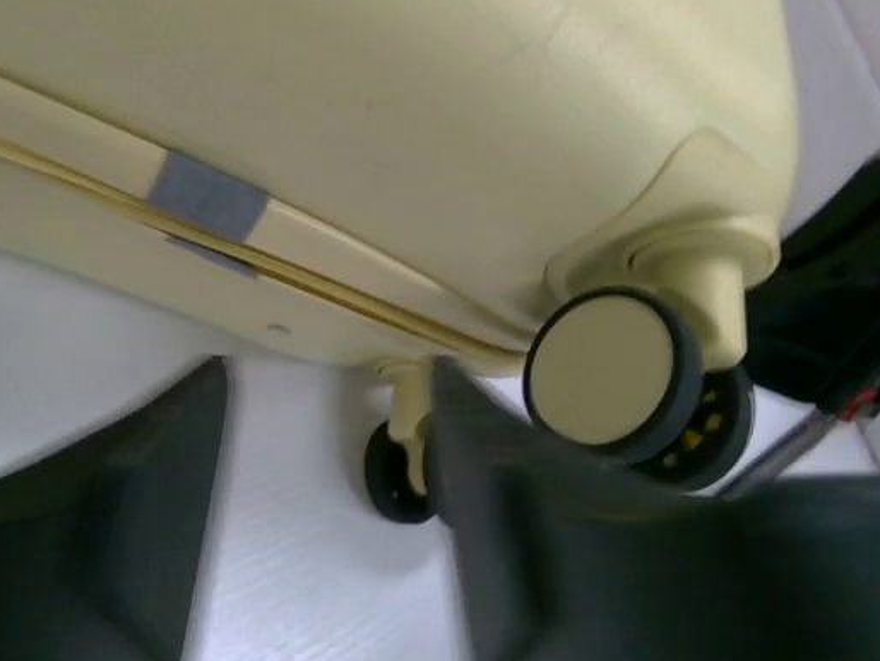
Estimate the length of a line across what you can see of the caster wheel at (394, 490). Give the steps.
True span: about 4.6 cm
Edge pixels: (369, 438), (410, 523)
Span in pixels = sqrt((410 - 369)^2 + (523 - 438)^2) = 94 px
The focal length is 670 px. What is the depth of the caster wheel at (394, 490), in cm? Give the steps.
Depth = focal length * true span / span in pixels = 670 * 4.6 / 94 = 32.8 cm
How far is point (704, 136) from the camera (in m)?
0.183
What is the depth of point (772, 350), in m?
0.295
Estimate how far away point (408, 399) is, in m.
0.317
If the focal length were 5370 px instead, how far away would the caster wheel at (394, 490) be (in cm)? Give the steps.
Depth = focal length * true span / span in pixels = 5370 * 4.6 / 94 = 262.8 cm
